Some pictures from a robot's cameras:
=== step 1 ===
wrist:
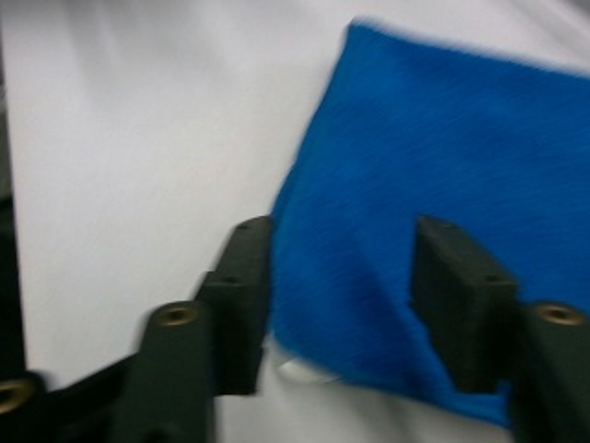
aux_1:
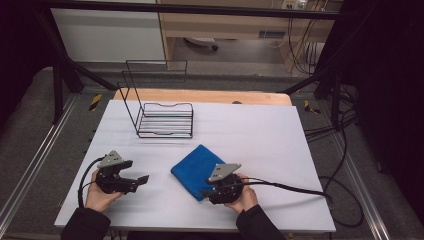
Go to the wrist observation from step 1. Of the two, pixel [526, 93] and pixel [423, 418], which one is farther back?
Pixel [526, 93]
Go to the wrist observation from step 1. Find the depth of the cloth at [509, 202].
0.155 m
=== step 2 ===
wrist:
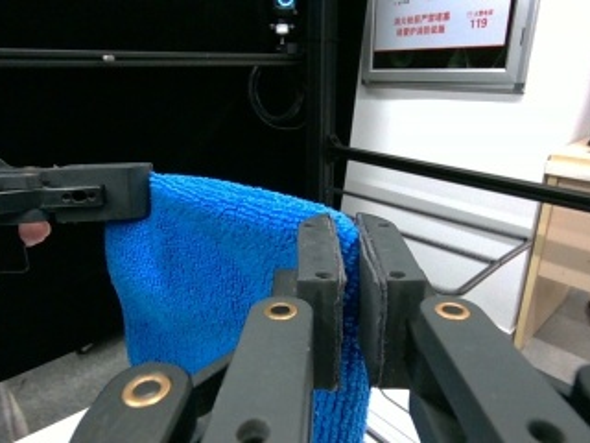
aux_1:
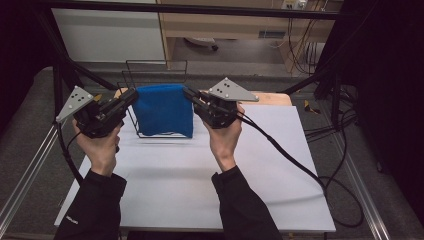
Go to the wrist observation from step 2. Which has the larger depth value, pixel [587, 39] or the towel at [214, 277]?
Pixel [587, 39]
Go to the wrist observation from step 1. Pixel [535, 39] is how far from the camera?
0.202 m
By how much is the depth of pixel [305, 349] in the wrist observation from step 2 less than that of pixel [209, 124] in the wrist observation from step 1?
0.124 m
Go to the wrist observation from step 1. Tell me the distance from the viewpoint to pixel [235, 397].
0.128 m
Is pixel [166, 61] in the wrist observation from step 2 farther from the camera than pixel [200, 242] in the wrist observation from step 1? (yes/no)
Yes
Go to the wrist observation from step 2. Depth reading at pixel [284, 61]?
1.371 m
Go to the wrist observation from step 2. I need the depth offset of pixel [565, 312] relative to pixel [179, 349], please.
1.460 m
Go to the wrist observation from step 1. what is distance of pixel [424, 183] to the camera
0.162 m
